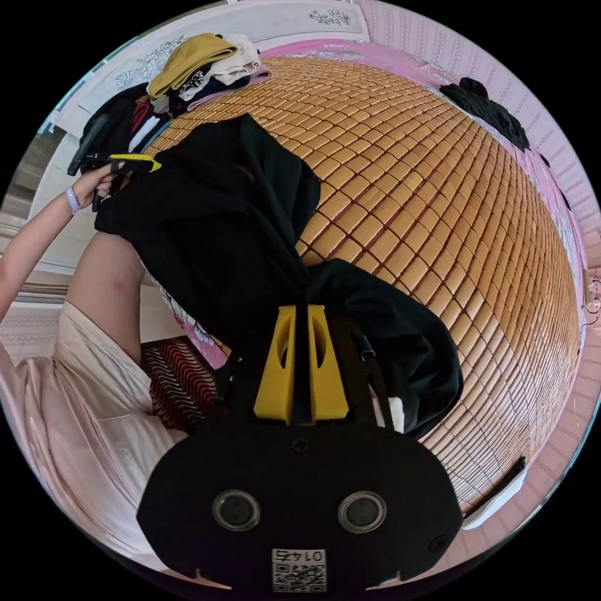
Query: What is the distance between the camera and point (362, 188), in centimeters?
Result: About 17.0 cm
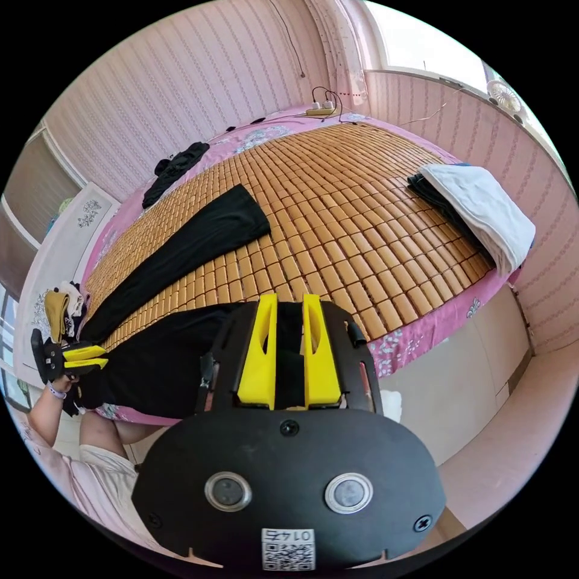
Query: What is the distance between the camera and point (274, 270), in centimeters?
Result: About 25.0 cm
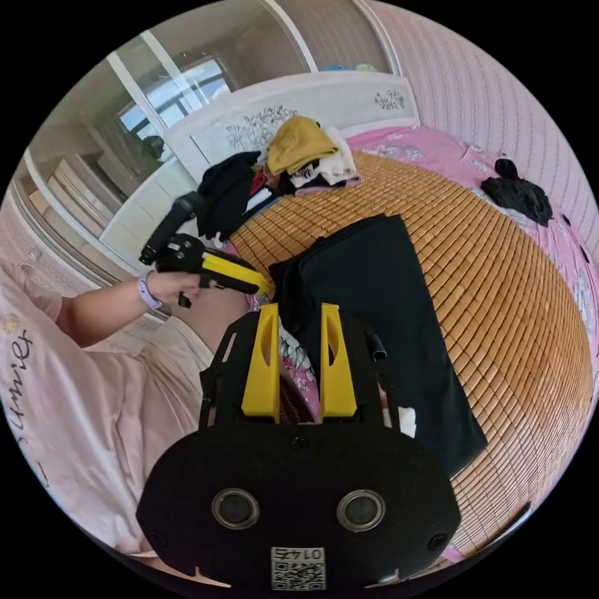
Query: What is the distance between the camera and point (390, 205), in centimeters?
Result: About 43.0 cm
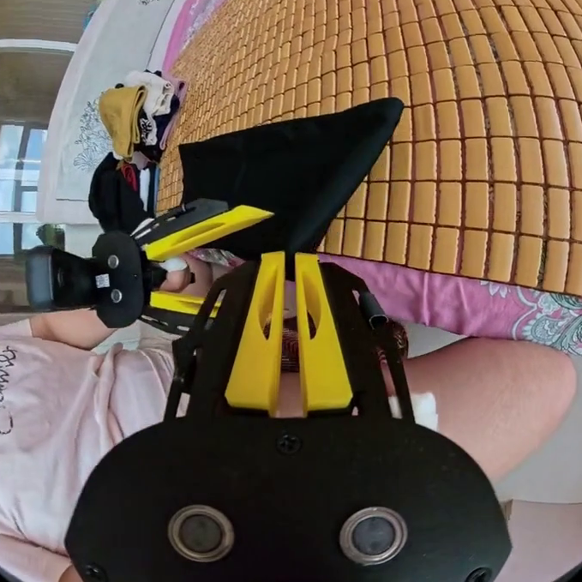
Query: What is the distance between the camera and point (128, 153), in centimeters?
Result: About 60.2 cm
